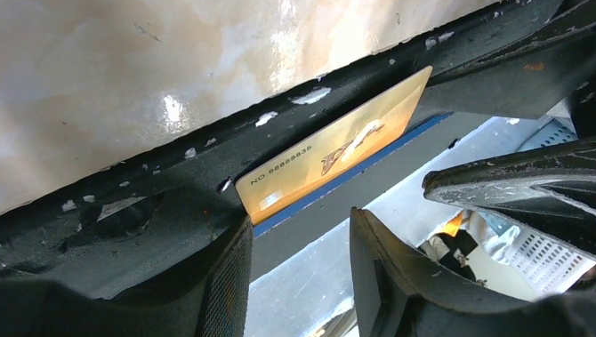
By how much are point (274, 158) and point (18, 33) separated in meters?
0.08

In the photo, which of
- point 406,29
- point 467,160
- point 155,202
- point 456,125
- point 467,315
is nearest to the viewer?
point 467,315

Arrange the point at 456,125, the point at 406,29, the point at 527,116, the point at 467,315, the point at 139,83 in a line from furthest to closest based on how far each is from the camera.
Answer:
the point at 456,125, the point at 527,116, the point at 406,29, the point at 139,83, the point at 467,315

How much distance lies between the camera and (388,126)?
0.17 m

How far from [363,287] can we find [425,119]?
11.7cm

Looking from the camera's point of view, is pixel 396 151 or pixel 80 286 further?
pixel 396 151

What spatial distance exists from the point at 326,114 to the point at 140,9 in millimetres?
76

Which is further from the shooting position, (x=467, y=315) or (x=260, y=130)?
(x=260, y=130)

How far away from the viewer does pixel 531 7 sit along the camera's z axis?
0.614 ft

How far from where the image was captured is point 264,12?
84 mm

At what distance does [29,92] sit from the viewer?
0.211 feet

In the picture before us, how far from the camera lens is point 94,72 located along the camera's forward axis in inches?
2.72

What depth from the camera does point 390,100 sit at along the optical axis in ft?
0.48

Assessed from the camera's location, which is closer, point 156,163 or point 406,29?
point 156,163

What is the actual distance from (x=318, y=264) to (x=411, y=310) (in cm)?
20.9

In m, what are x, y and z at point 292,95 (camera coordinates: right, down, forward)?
(-0.002, -0.022, 0.115)

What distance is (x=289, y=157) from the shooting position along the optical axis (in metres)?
0.13

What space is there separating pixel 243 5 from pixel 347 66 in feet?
0.17

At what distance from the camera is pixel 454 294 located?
2.78 inches

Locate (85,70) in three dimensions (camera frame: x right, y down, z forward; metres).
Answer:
(-0.037, -0.017, 0.068)

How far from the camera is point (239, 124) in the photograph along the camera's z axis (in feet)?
0.35

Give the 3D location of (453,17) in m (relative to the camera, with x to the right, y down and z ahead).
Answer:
(0.059, -0.058, 0.144)

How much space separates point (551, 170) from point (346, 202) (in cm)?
10.1
